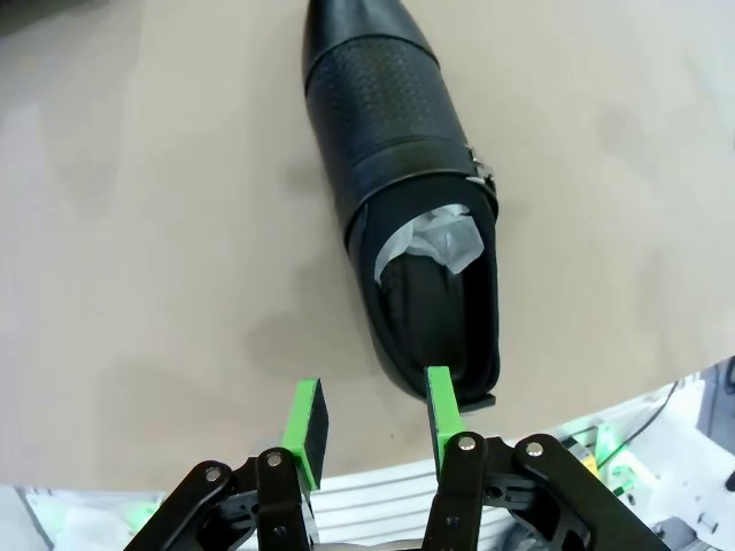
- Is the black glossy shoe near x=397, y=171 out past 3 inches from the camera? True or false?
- True.
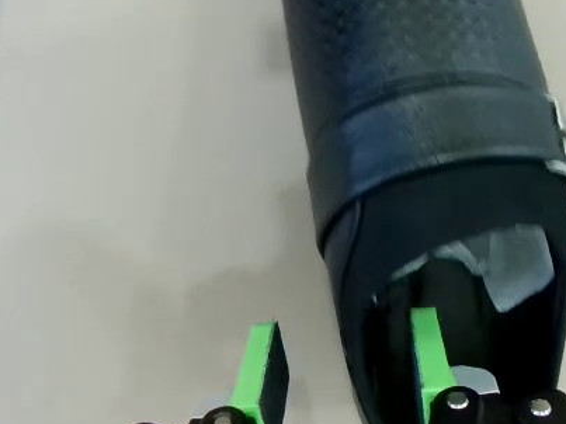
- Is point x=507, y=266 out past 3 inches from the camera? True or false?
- True.
